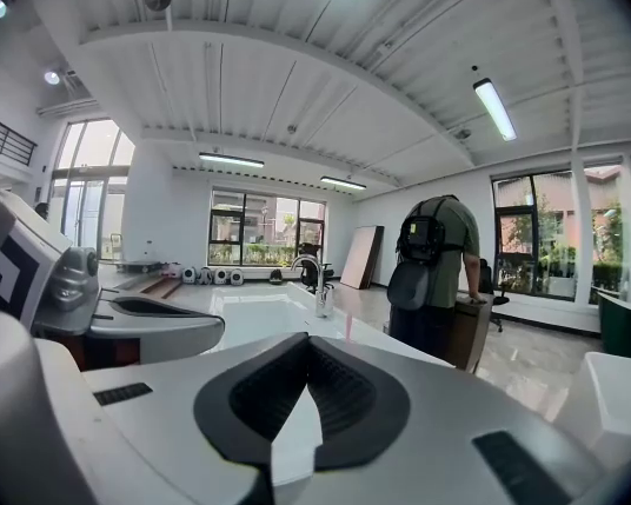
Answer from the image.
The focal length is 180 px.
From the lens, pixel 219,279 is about 3.6 metres away.
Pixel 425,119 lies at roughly 1.5 metres from the camera.
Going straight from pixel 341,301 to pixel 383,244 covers 1.9 metres.
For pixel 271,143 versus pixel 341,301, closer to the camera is pixel 271,143.
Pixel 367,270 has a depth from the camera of 4.0 metres.
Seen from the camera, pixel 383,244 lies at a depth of 4.2 metres.
